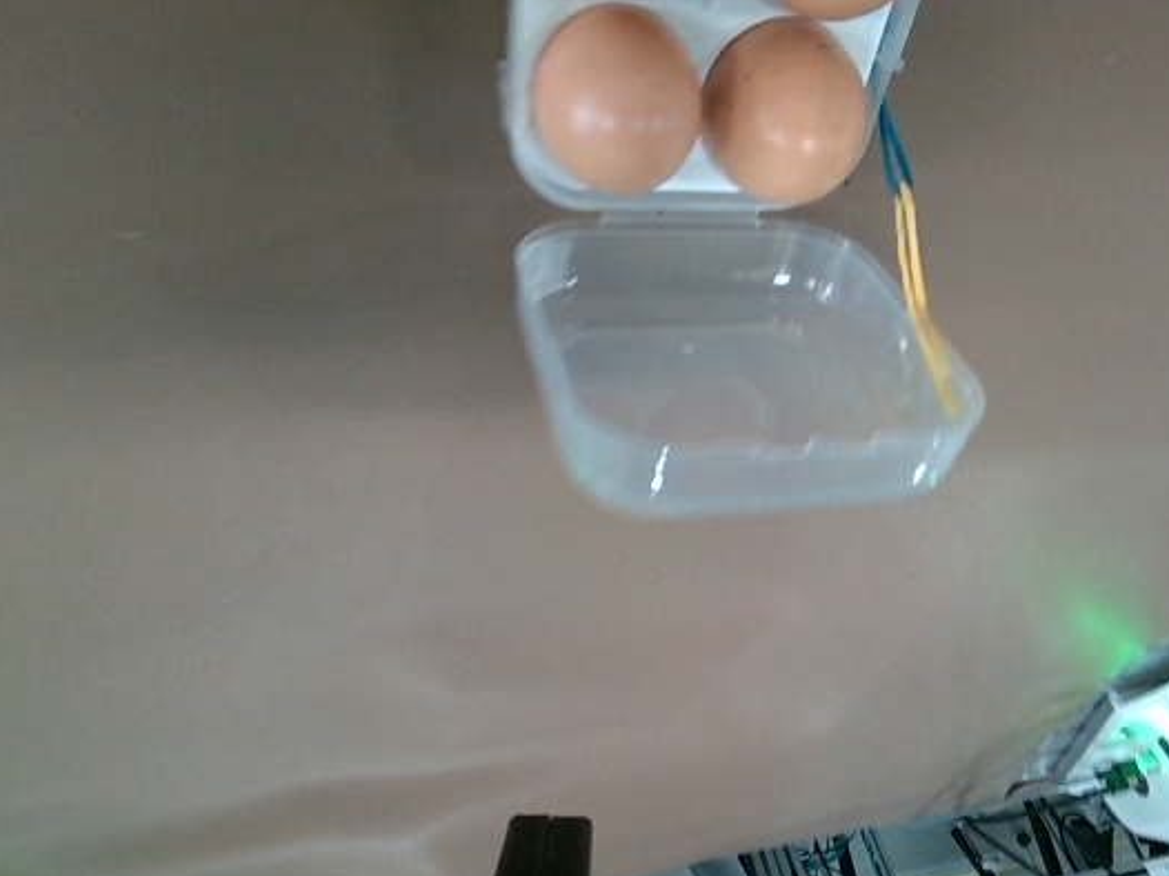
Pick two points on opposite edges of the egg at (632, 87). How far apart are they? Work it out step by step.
True span ~ 3.9 cm
Endpoints: (546, 149), (684, 51)
Span in the image = sqrt((684 - 546)**2 + (149 - 51)**2) = 169 px
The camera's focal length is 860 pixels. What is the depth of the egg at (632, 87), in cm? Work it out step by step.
Depth = focal length * true span / span in the image = 860 * 3.9 / 169 = 19.8 cm
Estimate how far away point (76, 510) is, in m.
0.325
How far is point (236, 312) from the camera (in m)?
0.280
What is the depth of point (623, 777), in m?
0.614
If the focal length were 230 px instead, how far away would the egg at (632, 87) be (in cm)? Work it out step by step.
Depth = focal length * true span / span in the image = 230 * 3.9 / 169 = 5.3 cm
